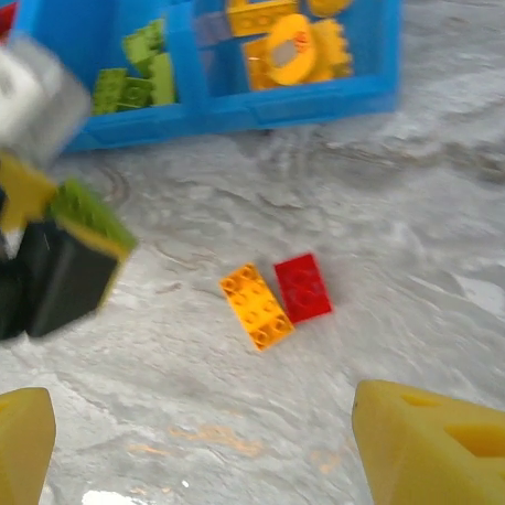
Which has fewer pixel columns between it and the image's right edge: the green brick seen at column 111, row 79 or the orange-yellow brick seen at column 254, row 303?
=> The orange-yellow brick
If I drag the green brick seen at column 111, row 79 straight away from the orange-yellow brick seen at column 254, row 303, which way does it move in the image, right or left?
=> Left
